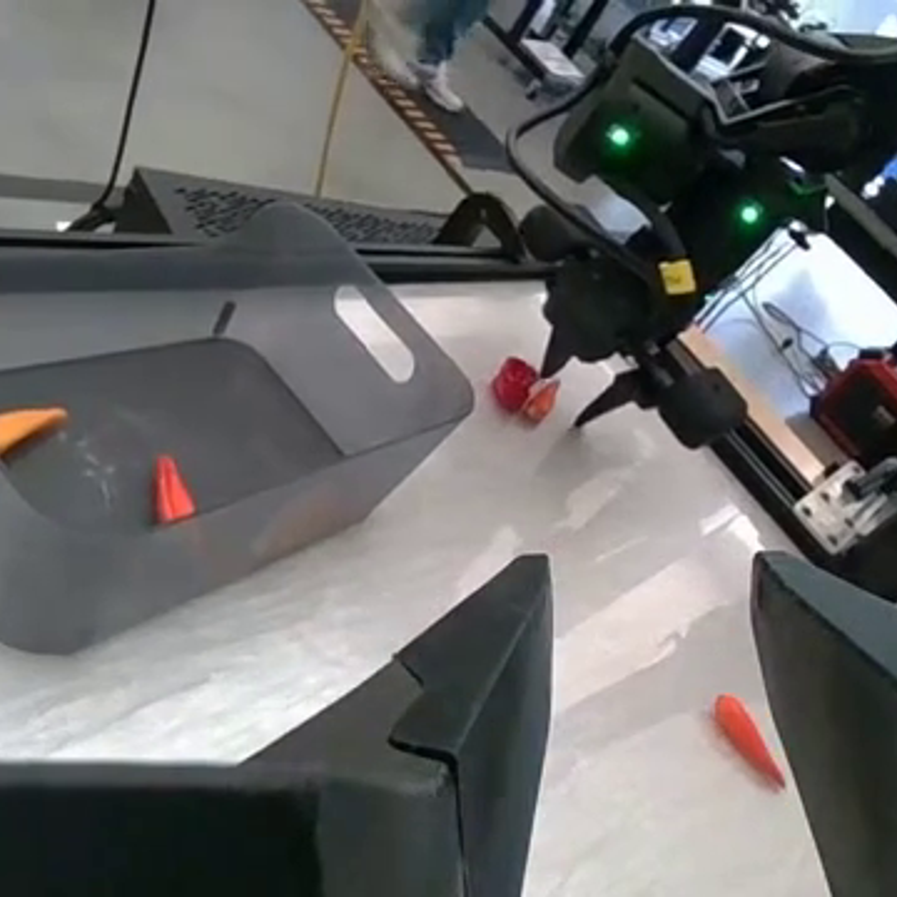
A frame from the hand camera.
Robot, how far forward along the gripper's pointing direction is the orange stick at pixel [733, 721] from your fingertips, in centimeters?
Approximately 26.9 cm.

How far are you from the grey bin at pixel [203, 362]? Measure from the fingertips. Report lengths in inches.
13.4 in, roughly.

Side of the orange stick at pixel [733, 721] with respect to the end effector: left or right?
Looks like right.

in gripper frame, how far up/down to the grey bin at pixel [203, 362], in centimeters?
The gripper's vertical error to the grey bin at pixel [203, 362], expressed in its own frame, is 3.4 cm down.

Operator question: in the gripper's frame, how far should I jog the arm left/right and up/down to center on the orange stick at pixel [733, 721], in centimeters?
Move 7.7 cm to the right and 23.1 cm down.

